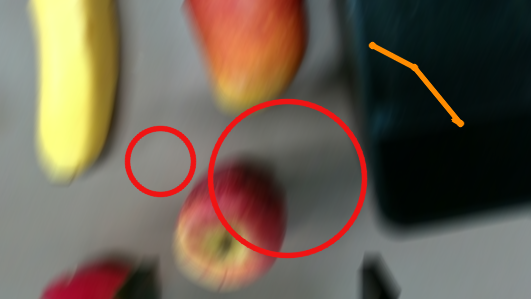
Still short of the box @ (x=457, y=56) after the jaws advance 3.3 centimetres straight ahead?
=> Yes.
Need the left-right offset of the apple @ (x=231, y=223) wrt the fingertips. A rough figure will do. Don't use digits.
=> Left by two centimetres.
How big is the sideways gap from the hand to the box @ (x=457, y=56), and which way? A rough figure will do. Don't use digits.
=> Right by twelve centimetres.
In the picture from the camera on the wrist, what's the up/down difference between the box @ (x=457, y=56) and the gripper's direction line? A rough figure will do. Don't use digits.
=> Up by eleven centimetres.
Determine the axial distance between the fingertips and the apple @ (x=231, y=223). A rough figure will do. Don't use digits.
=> Three centimetres.
